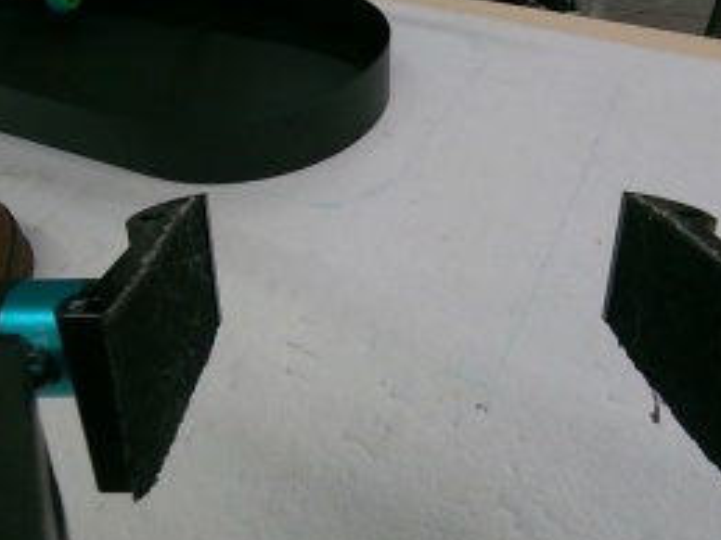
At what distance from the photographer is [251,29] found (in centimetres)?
36.8

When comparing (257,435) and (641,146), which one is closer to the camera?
(257,435)

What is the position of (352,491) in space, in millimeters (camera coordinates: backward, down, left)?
(-163, 59, 2)

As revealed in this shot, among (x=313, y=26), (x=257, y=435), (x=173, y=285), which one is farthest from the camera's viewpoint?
(x=313, y=26)

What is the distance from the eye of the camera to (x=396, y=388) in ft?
0.606

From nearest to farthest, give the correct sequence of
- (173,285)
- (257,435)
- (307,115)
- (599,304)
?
1. (173,285)
2. (257,435)
3. (599,304)
4. (307,115)

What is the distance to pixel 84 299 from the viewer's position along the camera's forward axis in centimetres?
7.7

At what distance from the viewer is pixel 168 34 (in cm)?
36.9

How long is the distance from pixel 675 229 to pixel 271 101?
0.813 feet

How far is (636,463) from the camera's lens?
16.4cm

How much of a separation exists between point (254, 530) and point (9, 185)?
0.199 m

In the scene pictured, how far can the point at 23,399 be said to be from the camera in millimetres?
64

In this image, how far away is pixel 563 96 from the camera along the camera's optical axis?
30.1cm

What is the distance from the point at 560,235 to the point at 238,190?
13.3 cm

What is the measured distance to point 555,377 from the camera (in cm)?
18.5

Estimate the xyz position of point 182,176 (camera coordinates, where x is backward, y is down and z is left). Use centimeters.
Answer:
(-26.0, -4.0, 7.6)

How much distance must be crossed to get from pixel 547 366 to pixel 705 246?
10.7 cm

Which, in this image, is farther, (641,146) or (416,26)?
(416,26)

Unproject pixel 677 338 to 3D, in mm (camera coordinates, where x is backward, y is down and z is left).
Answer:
(-92, 10, -49)

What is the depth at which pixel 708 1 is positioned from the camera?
1879 millimetres

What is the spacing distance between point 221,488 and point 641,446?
0.117 metres

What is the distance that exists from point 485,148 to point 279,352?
0.138 m

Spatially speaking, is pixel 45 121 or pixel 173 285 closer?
pixel 173 285
